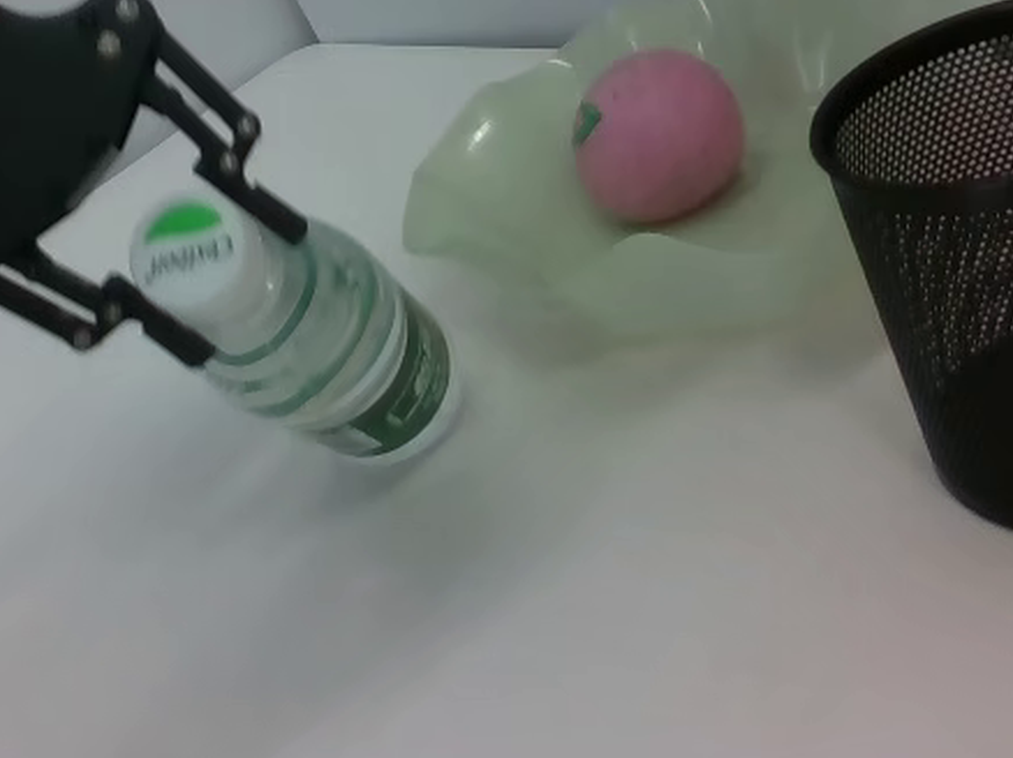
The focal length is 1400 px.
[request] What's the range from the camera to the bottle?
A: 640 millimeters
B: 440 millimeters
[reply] B
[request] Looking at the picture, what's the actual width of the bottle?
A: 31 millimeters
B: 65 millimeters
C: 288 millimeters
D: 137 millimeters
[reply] B
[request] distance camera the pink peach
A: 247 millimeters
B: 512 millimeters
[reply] B
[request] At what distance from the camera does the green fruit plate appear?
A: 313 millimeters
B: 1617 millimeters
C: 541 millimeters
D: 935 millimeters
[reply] C
